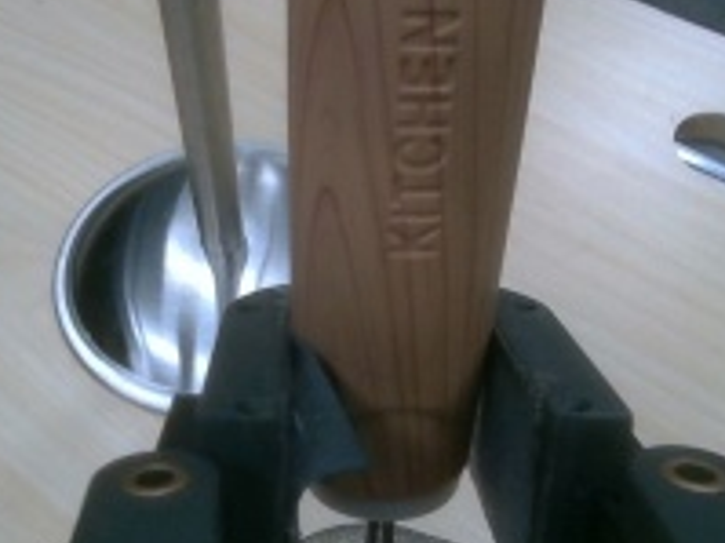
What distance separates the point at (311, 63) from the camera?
It's roughly 78mm from the lens.
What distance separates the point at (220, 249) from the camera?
It's roughly 336mm from the lens.
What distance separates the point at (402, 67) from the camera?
It's roughly 75mm from the lens.
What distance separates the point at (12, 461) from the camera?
It's roughly 294mm from the lens.
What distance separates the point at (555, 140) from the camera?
It's roughly 412mm from the lens.
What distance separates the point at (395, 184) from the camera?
It's roughly 80mm from the lens.
